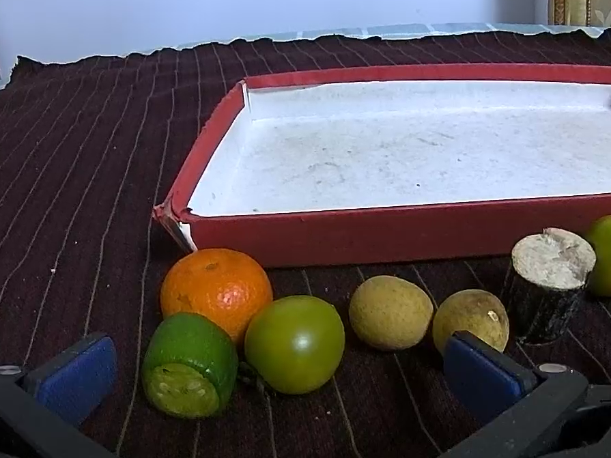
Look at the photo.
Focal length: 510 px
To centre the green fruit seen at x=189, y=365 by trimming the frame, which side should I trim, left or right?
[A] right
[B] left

A

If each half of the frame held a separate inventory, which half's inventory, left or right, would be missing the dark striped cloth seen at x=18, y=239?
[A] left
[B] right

B

